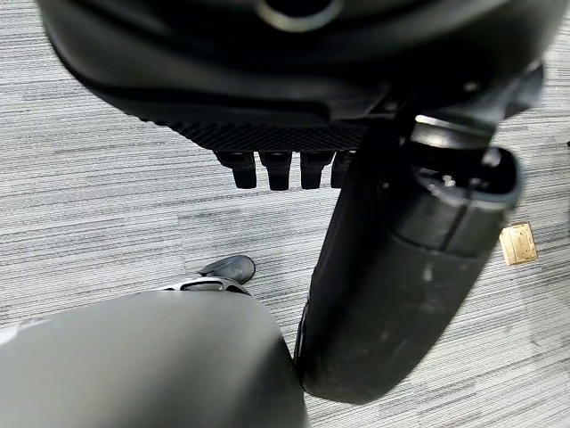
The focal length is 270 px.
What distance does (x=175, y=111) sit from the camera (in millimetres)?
64

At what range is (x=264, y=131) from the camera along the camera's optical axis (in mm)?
76

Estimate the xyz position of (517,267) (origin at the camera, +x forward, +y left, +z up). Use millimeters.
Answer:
(765, -616, -123)

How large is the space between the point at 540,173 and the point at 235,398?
1069 mm

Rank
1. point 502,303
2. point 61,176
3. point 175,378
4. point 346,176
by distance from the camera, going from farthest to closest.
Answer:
point 502,303 > point 61,176 > point 175,378 > point 346,176

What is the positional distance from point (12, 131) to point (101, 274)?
1.124 feet

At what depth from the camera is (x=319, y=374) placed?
8.9 cm

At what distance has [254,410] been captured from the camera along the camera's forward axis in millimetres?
97

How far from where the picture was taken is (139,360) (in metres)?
0.100

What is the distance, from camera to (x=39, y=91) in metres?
0.559

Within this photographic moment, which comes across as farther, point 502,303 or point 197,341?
point 502,303

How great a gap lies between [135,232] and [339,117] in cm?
61.8

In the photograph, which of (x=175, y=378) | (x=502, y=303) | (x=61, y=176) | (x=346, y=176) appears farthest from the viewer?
(x=502, y=303)

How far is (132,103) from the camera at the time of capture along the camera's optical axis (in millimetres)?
60

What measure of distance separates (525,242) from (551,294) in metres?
0.167

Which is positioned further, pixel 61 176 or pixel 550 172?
pixel 550 172

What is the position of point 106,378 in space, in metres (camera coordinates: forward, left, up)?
(0.091, 0.065, -0.052)

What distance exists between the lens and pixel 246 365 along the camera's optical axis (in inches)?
4.37

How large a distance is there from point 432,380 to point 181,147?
0.822 metres

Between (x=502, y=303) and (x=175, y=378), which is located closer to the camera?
(x=175, y=378)

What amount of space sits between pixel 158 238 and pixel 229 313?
1.681 feet

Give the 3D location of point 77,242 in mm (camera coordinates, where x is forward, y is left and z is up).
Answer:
(547, 448, -36)

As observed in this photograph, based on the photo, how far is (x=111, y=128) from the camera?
1.900ft
